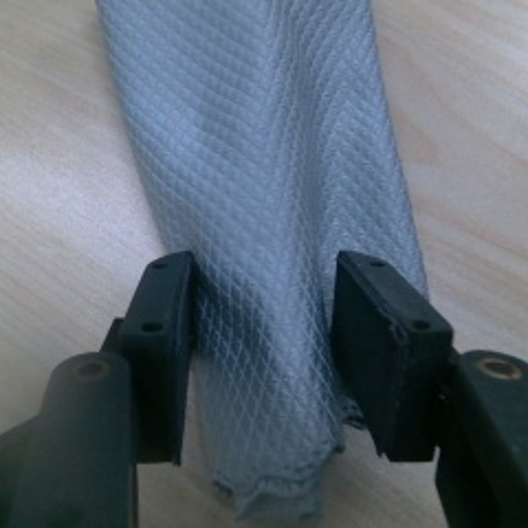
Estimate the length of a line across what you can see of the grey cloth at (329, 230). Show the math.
Physical size ≈ 4.6 cm
Edges: (198, 260), (409, 212)
Size in the image = √((409 - 198)² + (260 - 212)²) = 216 px
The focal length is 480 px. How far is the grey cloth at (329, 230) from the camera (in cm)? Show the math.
Distance from the camera = focal length · physical size / size in the image = 480 · 4.6 / 216 = 10.2 cm
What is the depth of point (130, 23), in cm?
11.2
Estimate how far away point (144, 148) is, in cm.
10.3
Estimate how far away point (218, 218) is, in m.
0.094
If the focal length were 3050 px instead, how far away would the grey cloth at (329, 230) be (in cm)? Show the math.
Distance from the camera = focal length · physical size / size in the image = 3050 · 4.6 / 216 = 65.0 cm
